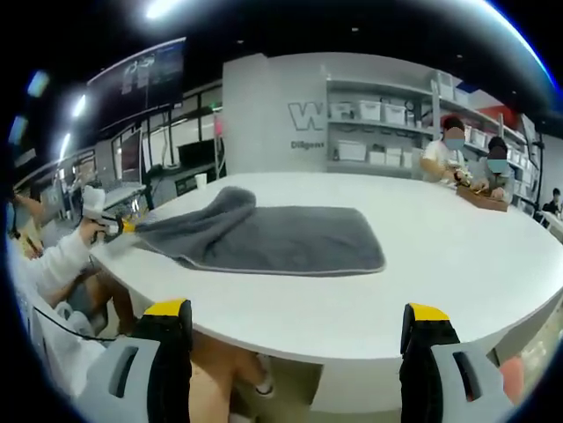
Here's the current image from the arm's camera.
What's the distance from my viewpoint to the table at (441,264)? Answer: roughly 29.4 cm
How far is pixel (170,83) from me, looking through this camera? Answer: roughly 48.1 cm
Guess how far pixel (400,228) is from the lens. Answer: roughly 45.7 cm
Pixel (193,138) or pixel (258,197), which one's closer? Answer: pixel (258,197)
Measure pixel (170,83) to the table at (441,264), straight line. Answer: roughly 106.3 cm
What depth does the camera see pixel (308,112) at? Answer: roughly 254.3 cm
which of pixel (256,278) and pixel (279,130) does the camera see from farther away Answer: pixel (279,130)
